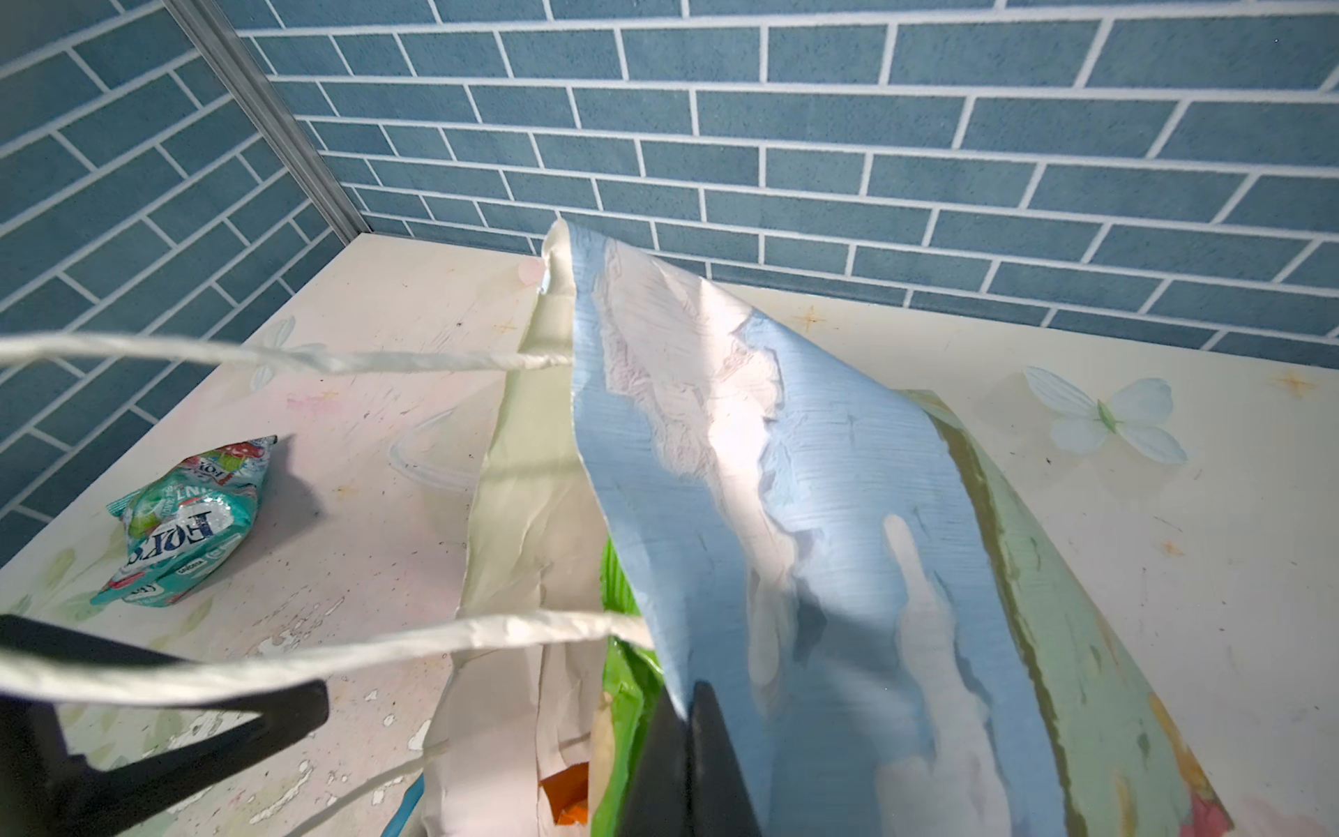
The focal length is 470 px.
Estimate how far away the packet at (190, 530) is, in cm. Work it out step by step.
Actual span ≈ 8.4 cm
Edges: (159, 478), (214, 569)
Span in pixels = √((214 - 159)² + (569 - 478)²) = 106 px
Distance = focal length × actual span / span in pixels = 470 × 8.4 / 106 = 37.2 cm
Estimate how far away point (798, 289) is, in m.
0.509
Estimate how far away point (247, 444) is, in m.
0.425
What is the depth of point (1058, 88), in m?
0.313
